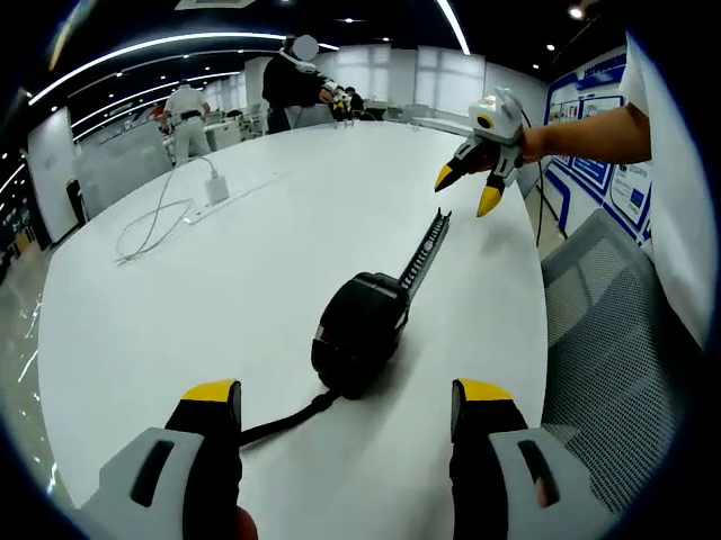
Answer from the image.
Query: Estimate the camera's range to the spot at (302,109). (in inches) Digits only.
Result: 47.5
Query: Would the case at pixel (361,329) be more than 3in from the camera in this shot?
Result: Yes.
Query: what depth is the spot at (443,133) at
(in inches) Digits only.
Result: 56.1
Query: I'm trying to figure out how much farther back the spot at (154,349) is than the spot at (261,439). Any idea, in inches? Digits only.
Result: 1.6
